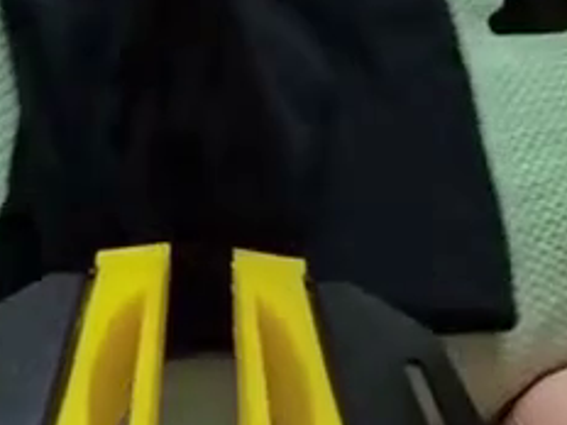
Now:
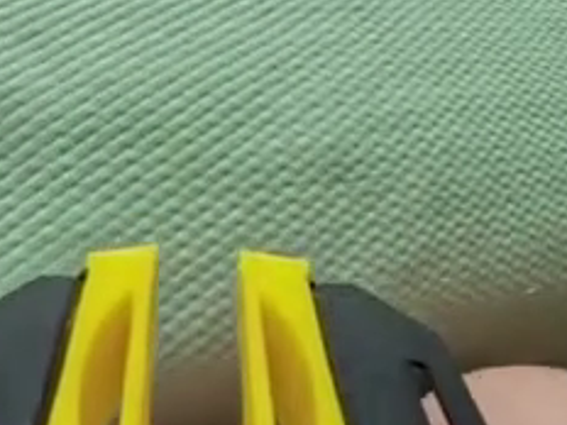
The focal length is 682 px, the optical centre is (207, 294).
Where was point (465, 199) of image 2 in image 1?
out of view
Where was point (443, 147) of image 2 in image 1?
[562, 214]
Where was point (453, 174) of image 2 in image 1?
out of view
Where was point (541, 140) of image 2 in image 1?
out of view
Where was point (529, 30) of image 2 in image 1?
out of view
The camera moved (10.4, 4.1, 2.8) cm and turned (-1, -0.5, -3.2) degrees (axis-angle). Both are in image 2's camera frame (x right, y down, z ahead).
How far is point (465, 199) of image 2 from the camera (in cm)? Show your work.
Match in image 1: out of view, so can't triangulate
Depth by eye ≈ 39.6 cm
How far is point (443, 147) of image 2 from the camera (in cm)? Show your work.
Match in image 1: (562, 214)
Lens distortion: too large to triangulate
Depth by eye ≈ 39.5 cm
